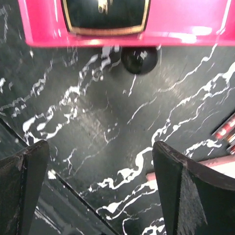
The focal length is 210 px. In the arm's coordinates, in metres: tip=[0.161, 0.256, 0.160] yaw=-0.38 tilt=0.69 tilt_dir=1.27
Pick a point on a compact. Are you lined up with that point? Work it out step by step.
Compact: pixel (105, 15)
Going straight down, the gripper lands at: (109, 112)
Gap right in the image: about 0.004 m
Gap up in the image: about 0.093 m
Image right, in the arm's axes = (cos(yaw), sin(yaw)) = (cos(-0.38), sin(-0.38)) = (0.929, -0.371)
Image up, in the arm's axes = (-sin(yaw), cos(yaw)) = (0.371, 0.929)
Move = gap right * image right + gap up * image up = 0.004 * (0.929, -0.371) + 0.093 * (0.371, 0.929) = (0.038, 0.085) m
New position = tip + move = (0.161, 0.256) + (0.038, 0.085) = (0.199, 0.341) m
Length of the move = sqrt(0.038^2 + 0.085^2) = 0.093 m
Lined up (within 0.02 m)? 0.093 >= 0.02, so no
